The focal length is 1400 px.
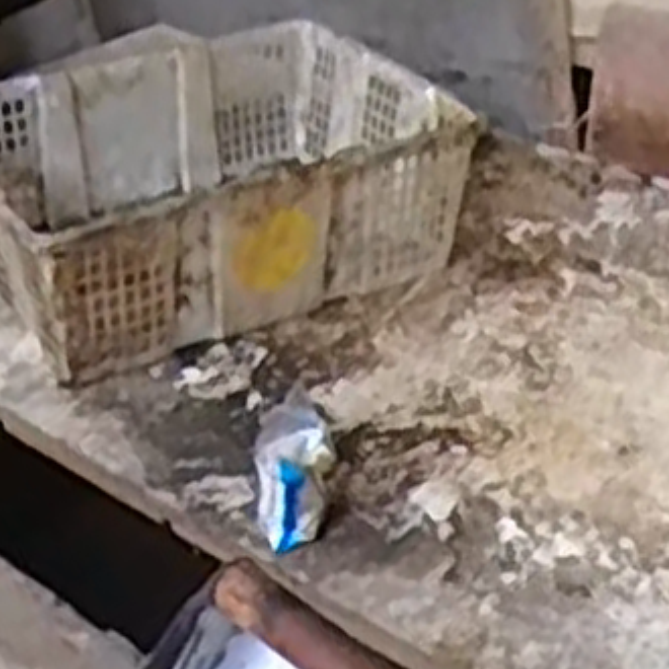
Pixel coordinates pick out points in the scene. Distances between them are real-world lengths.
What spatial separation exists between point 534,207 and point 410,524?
0.575 metres

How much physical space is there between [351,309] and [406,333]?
2.59 inches

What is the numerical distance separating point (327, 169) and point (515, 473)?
1.104 feet

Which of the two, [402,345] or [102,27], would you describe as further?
[102,27]

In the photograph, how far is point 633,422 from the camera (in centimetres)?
120.1

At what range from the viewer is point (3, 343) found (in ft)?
4.224

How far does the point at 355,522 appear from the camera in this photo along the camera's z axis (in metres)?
1.084

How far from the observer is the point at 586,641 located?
976 mm

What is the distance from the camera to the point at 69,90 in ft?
4.720

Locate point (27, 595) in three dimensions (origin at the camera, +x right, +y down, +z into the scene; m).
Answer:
(-0.233, 0.198, 1.052)

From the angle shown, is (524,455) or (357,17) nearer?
(524,455)

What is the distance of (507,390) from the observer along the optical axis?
124.5 centimetres

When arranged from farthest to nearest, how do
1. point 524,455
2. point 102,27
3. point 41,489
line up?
point 102,27 > point 41,489 > point 524,455

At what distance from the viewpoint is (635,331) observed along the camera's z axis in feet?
4.381

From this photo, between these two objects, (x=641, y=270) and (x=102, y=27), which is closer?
(x=641, y=270)

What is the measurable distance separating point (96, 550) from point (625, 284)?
0.641 meters

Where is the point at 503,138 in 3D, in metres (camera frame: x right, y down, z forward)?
(0.199, -0.231, 1.677)

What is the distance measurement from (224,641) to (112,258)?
0.656 m

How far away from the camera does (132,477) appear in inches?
45.05

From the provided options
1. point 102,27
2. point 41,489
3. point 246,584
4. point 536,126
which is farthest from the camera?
point 102,27

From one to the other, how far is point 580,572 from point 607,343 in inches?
13.05

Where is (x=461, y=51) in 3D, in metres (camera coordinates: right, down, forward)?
(0.156, -0.350, 1.756)

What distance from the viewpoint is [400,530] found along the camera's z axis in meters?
1.077
